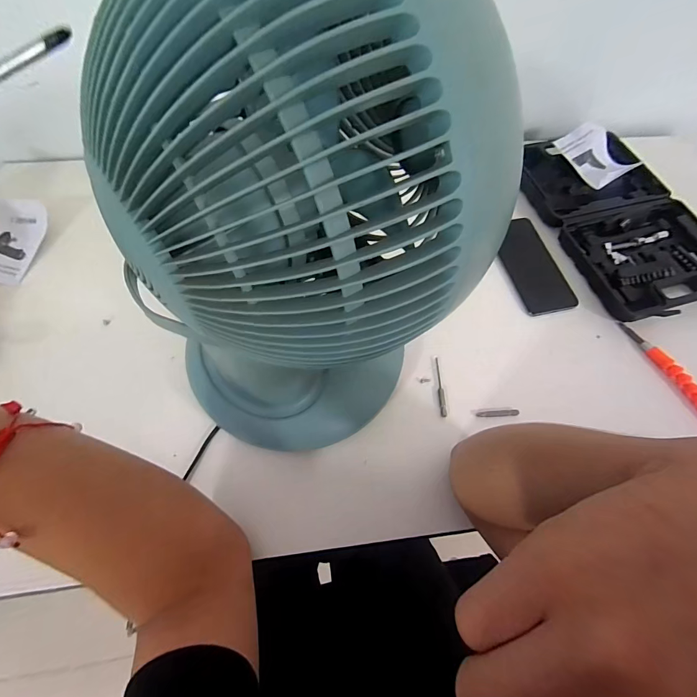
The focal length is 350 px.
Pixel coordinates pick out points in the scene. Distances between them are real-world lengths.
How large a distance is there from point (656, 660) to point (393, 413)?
1.072ft

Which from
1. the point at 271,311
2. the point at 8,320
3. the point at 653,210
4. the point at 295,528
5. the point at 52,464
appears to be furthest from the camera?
the point at 653,210

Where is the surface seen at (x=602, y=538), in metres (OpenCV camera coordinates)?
(0.081, 0.060, 0.112)

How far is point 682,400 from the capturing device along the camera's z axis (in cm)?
41.9

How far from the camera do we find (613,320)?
46.3 centimetres

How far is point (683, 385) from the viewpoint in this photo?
0.420 metres

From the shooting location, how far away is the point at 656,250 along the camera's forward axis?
50.9 centimetres

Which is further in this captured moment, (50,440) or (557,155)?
(557,155)

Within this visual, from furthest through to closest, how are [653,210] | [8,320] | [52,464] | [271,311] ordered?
[653,210]
[8,320]
[52,464]
[271,311]

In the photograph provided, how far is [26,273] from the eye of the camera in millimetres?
473

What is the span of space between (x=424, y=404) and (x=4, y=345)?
50.9 centimetres

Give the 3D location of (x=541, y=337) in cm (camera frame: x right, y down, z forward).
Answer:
(25.1, -1.4, 45.9)

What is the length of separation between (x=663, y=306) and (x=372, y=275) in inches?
19.03

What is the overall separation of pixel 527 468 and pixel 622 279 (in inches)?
16.18

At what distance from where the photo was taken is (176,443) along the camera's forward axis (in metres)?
0.387

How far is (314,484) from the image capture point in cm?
38.8

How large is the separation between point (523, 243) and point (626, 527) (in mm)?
588

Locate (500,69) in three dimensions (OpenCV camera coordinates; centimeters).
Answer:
(7.1, -13.1, 16.5)

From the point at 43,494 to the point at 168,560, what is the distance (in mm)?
91

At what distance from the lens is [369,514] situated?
38.5cm

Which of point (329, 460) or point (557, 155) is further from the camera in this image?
point (557, 155)

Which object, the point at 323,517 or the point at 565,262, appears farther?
the point at 565,262

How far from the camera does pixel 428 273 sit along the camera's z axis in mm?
173
